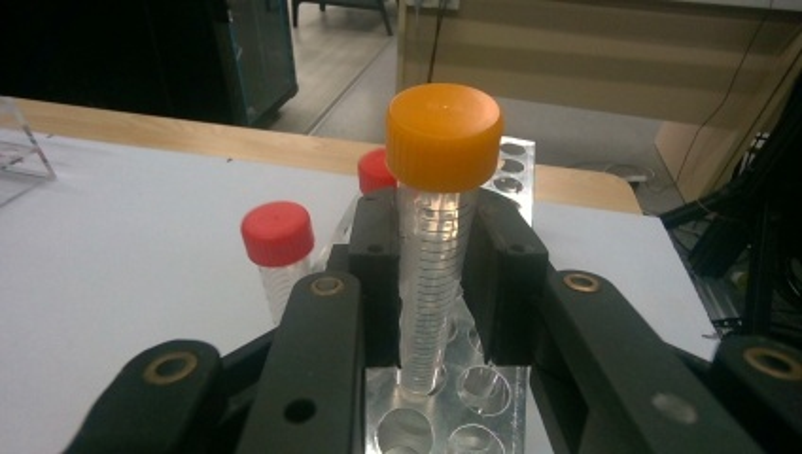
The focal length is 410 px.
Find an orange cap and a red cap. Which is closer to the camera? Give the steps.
Orange cap: pixel (443, 116), depth ≈ 6.5 cm
Red cap: pixel (277, 224), depth ≈ 12.2 cm
Comparison: 6.5 < 12.2
Closer: orange cap
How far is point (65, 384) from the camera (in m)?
0.220
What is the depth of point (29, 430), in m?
0.202
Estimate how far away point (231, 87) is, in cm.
147.5
